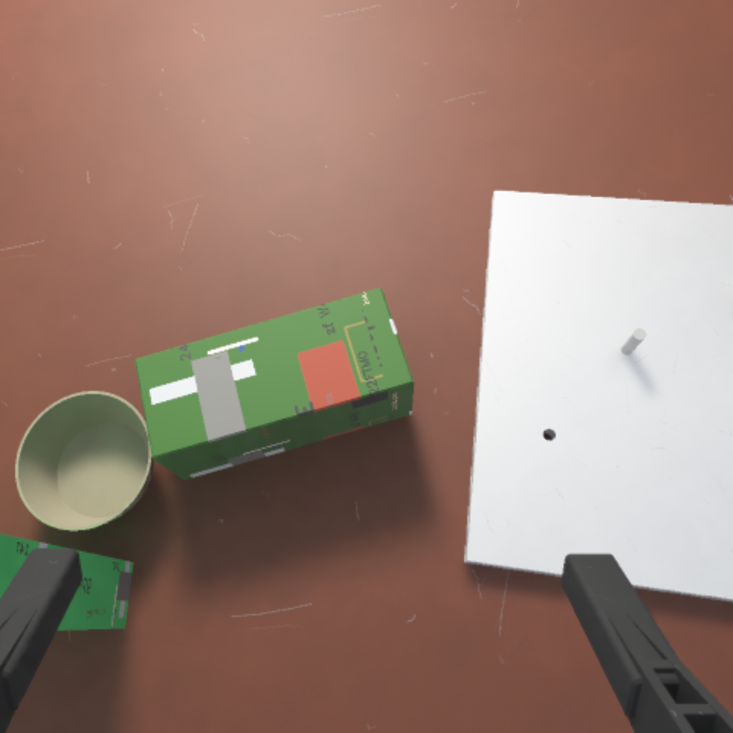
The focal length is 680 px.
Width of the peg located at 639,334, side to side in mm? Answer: 5
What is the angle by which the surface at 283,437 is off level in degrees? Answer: 90
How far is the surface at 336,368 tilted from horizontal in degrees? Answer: 0
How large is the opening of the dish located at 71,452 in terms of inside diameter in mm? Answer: 61
